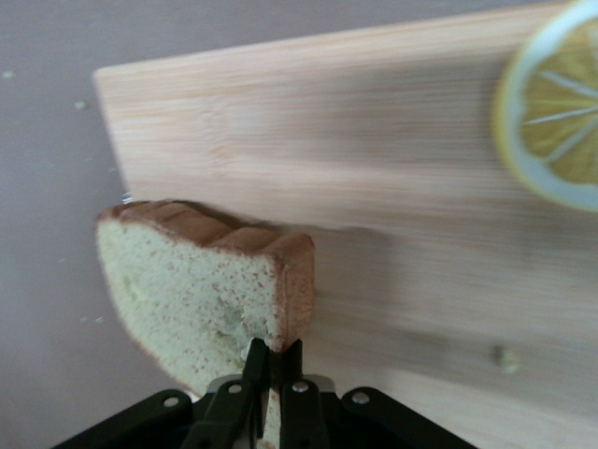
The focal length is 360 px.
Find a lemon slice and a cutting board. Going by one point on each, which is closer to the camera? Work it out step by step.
Lemon slice: at (545, 119), depth ≈ 10.3 cm
Cutting board: at (349, 139), depth ≈ 13.3 cm
Compare the depths: 10.3 < 13.3
Closer: lemon slice
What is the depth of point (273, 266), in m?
0.135
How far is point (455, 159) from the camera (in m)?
0.120
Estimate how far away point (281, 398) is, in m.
0.114
